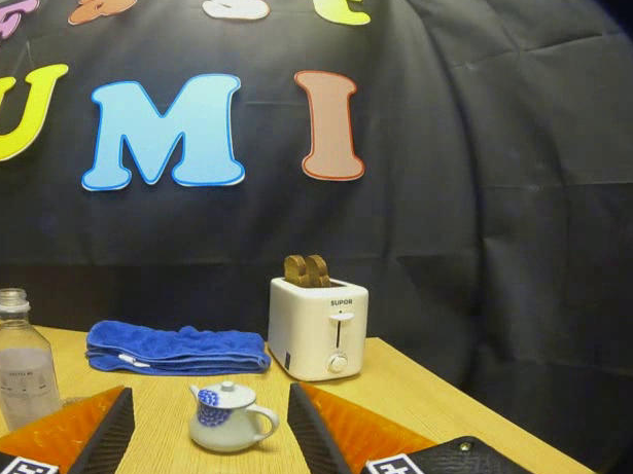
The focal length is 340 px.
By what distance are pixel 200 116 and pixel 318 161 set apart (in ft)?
0.957

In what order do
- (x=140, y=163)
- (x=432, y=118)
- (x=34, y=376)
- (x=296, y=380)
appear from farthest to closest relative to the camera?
(x=432, y=118) → (x=140, y=163) → (x=296, y=380) → (x=34, y=376)

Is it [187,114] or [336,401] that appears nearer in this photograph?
[336,401]

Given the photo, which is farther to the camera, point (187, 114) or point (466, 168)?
point (466, 168)

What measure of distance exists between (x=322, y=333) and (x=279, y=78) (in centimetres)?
66.2

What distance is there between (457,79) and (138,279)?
38.29 inches

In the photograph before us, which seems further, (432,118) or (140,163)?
(432,118)

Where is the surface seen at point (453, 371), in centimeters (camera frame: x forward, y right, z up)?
(67.1, 34.6, -33.5)

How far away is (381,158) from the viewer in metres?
0.808

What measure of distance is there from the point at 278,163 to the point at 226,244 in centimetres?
23.1

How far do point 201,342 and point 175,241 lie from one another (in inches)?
9.63

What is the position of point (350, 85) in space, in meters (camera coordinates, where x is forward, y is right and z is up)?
(0.796, 0.120, 0.446)

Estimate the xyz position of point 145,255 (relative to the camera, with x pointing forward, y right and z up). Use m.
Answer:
(0.610, -0.348, -0.043)

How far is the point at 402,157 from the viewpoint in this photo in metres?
0.824

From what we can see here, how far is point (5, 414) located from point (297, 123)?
79.1cm

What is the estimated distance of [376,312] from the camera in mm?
781

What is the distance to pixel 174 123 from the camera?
637mm

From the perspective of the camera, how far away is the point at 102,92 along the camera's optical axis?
1.935 feet

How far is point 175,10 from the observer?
26.75 inches

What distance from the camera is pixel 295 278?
23.06 inches

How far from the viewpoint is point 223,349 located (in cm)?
53.1

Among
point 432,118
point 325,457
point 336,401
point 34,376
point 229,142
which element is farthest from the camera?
point 432,118

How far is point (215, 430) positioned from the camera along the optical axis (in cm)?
26.7
